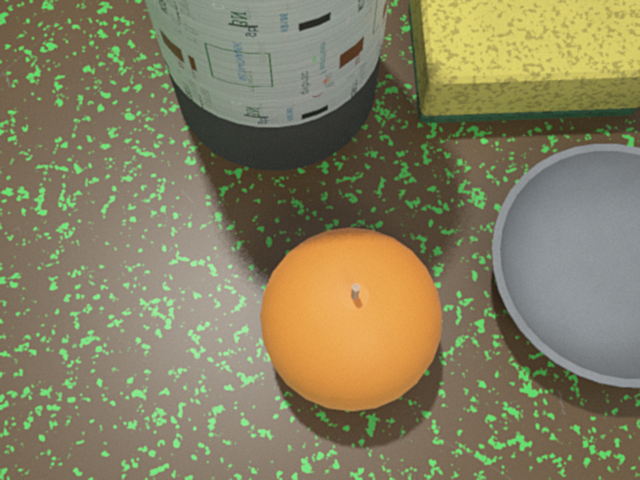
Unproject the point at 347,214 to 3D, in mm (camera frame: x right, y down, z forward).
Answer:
(11, -11, 341)

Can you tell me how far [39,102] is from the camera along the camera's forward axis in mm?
357

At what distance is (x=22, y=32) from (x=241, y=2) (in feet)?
0.572

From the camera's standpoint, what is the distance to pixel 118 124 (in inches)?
13.94

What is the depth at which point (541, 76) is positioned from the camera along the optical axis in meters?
0.323

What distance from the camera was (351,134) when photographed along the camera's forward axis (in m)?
0.347

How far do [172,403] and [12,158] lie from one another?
0.414 ft

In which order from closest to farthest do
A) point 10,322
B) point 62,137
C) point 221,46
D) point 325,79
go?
point 221,46, point 325,79, point 10,322, point 62,137

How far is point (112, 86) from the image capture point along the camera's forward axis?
360 mm

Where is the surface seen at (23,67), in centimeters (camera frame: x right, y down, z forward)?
(-13.0, -7.6, 36.3)

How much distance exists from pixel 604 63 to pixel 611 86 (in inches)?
0.45

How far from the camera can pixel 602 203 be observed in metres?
0.337

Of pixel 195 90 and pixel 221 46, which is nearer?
pixel 221 46

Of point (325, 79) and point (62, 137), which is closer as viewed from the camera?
point (325, 79)

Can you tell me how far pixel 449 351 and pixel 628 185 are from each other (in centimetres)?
9.9

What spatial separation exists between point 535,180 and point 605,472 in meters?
0.113

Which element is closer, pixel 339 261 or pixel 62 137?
pixel 339 261

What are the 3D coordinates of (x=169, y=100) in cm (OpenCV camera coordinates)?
(-6.5, -6.1, 35.8)

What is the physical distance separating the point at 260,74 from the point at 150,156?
0.094m

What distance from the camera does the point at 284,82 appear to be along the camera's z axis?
28.0cm

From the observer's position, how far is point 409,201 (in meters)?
0.343

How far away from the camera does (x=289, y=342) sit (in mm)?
272

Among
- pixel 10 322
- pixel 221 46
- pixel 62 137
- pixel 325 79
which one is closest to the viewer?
pixel 221 46
